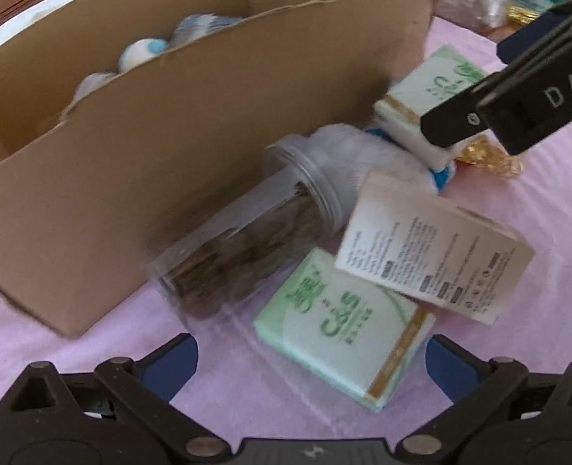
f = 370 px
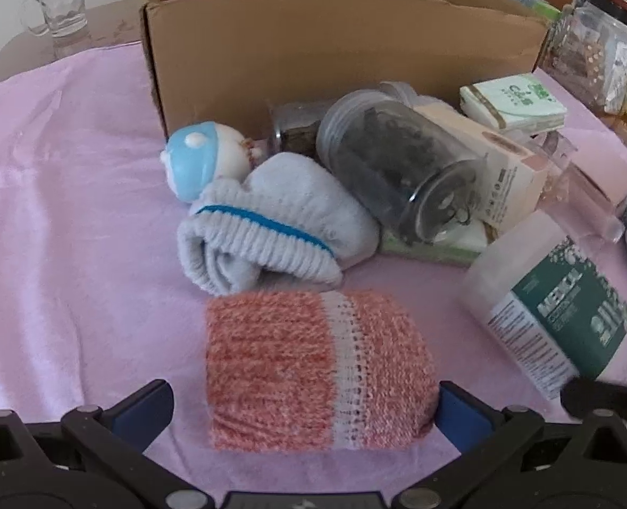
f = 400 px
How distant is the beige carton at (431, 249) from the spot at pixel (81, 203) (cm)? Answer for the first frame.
13.4
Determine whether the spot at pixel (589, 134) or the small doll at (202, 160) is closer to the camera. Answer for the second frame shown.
small doll at (202, 160)
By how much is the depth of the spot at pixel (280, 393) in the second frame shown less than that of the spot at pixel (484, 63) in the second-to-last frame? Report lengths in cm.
16.4
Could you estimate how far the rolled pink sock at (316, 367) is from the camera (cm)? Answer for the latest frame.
12.7
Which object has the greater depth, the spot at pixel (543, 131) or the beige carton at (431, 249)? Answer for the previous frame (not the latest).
beige carton at (431, 249)
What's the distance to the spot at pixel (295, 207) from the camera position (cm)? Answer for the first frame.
15.3
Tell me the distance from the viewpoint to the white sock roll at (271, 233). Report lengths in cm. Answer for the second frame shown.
15.9
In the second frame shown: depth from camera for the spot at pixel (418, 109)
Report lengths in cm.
20.0
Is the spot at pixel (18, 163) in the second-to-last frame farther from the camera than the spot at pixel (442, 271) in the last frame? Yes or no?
No
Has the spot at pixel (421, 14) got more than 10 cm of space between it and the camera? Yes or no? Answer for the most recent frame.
Yes
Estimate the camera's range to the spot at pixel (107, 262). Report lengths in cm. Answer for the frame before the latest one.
15.3
